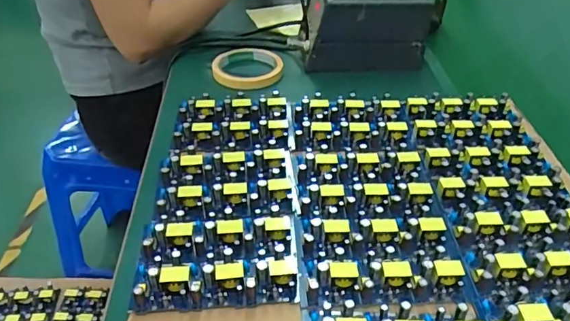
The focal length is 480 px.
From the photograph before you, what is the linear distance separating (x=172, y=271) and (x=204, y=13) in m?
0.509

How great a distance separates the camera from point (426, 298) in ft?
1.218

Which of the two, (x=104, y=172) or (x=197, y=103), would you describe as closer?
(x=197, y=103)

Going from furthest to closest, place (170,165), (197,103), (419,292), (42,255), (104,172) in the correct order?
1. (42,255)
2. (104,172)
3. (197,103)
4. (170,165)
5. (419,292)

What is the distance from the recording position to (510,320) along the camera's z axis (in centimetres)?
34.1

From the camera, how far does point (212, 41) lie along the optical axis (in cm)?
70.6

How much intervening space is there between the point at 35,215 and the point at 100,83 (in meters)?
0.714

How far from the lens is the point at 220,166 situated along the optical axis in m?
0.491

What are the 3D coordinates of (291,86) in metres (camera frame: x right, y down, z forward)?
(0.009, -0.098, 0.659)

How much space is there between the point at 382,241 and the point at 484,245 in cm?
8.6

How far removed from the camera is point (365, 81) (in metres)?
0.684

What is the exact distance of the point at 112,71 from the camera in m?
0.842

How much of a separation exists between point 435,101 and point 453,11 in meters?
1.085

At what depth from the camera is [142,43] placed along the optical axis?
85.5 centimetres

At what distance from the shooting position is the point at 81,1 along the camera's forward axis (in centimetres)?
75.1

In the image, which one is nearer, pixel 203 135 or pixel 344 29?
pixel 203 135

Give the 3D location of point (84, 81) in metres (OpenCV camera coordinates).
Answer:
(-0.348, -0.136, 0.860)

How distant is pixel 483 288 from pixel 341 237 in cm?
12.0

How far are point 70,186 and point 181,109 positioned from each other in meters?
0.561

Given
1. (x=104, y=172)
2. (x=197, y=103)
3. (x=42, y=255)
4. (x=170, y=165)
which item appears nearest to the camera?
(x=170, y=165)

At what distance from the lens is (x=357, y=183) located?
0.459 meters

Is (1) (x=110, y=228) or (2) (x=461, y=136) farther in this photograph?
(1) (x=110, y=228)

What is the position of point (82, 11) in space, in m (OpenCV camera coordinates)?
(-0.310, -0.227, 0.765)
